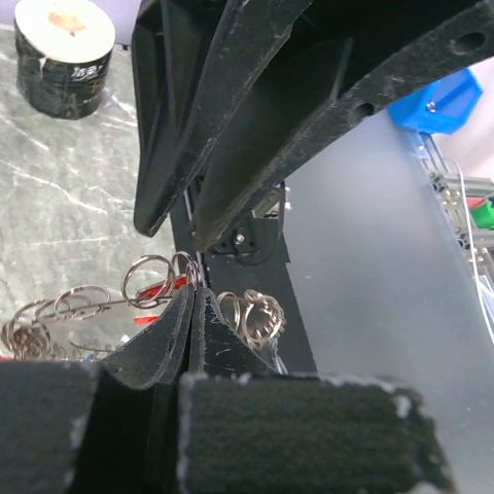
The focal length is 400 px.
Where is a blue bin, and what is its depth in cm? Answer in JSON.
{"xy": [438, 108], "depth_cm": 81.3}
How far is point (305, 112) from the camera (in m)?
0.13
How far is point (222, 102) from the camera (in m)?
0.12
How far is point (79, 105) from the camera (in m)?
0.49
